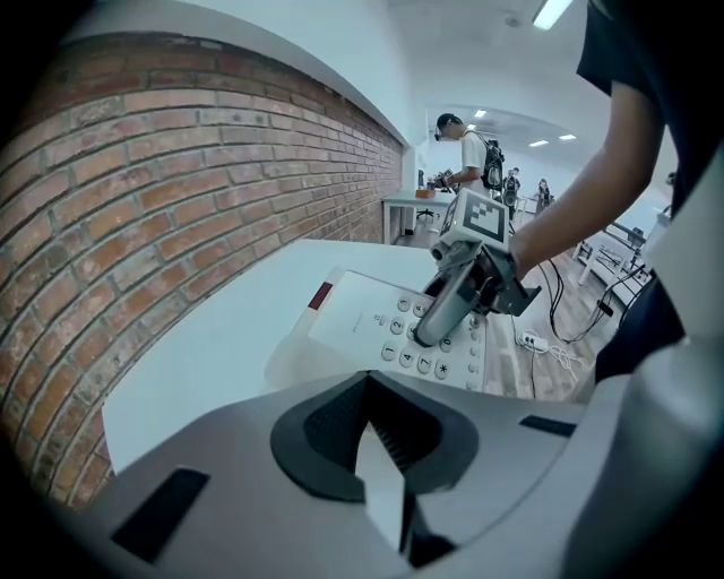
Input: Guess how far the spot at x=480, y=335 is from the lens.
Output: The spot at x=480, y=335 sits about 173 millimetres away.
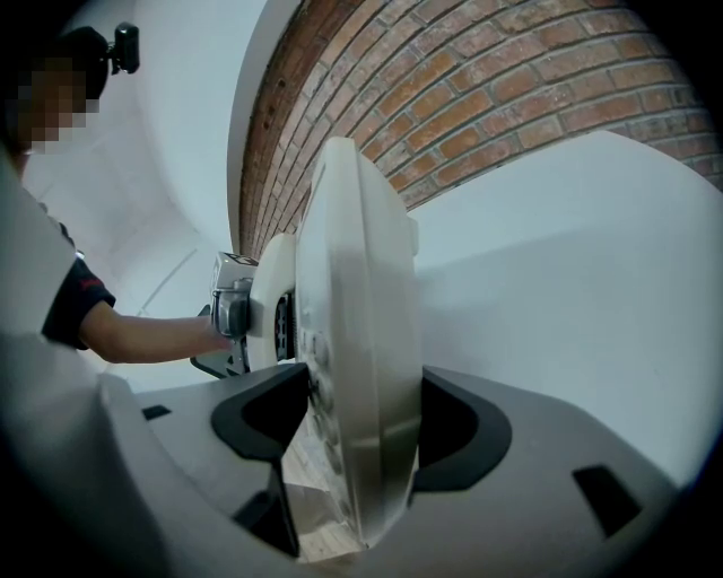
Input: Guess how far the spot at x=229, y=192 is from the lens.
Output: The spot at x=229, y=192 sits about 746 millimetres away.
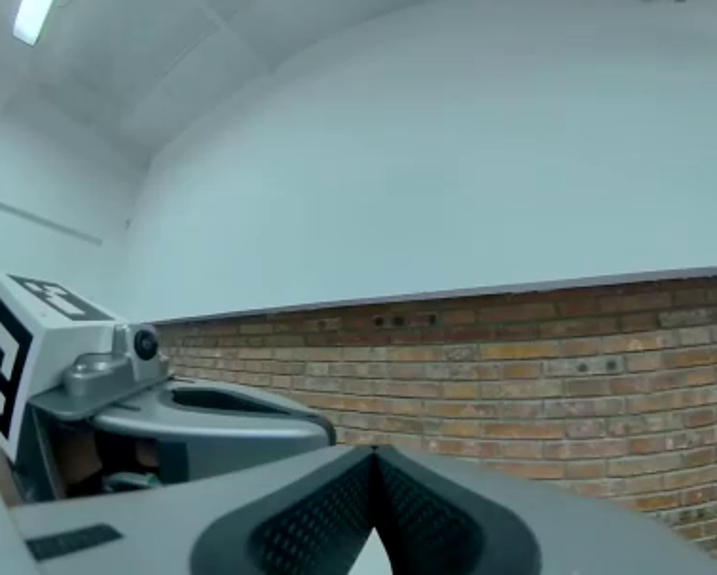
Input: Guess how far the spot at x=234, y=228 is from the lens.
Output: The spot at x=234, y=228 sits about 1318 millimetres away.
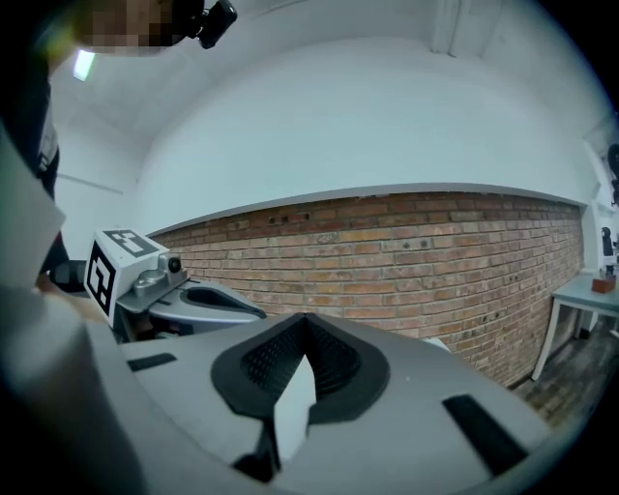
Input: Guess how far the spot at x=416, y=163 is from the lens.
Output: The spot at x=416, y=163 sits about 454 millimetres away.
